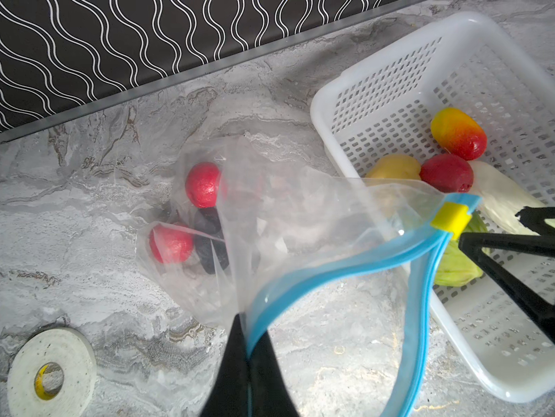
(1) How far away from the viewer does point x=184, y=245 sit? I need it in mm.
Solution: 309 millimeters
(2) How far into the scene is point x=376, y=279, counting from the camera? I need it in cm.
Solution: 35.8 centimeters
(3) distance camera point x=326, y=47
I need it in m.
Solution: 0.419 meters
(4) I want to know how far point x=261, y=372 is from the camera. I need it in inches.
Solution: 2.7 inches
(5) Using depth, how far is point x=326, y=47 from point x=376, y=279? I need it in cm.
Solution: 37.5 centimeters
